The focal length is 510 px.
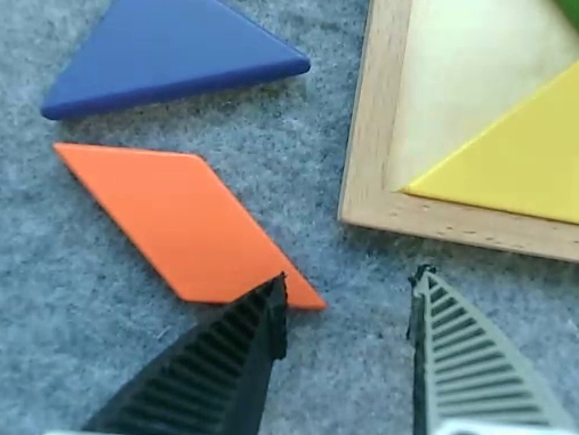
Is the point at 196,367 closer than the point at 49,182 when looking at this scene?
Yes

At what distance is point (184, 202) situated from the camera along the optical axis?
4.86 inches

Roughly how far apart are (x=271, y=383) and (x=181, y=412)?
46 millimetres

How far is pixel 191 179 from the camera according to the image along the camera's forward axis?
12.4 cm

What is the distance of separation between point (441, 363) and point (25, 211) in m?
0.10

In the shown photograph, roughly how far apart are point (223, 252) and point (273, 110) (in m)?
0.04

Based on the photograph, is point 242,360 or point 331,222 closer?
point 242,360

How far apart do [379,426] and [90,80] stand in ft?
0.36

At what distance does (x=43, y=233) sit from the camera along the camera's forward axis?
5.14 inches

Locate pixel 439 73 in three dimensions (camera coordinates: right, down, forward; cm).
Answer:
(3.9, -3.8, 13.4)

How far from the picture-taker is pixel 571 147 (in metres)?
0.13

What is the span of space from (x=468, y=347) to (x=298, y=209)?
0.192ft

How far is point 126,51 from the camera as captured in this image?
12.4cm

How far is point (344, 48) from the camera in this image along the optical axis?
0.14 metres

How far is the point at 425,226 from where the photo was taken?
0.409 ft

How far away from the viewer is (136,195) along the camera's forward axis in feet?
0.40

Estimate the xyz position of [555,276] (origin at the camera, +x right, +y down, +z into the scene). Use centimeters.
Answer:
(7.1, 1.6, 13.4)

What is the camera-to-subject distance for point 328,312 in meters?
0.13

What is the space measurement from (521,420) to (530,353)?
0.07 m

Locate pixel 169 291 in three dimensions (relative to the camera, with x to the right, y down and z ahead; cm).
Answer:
(-3.0, 1.8, 13.0)
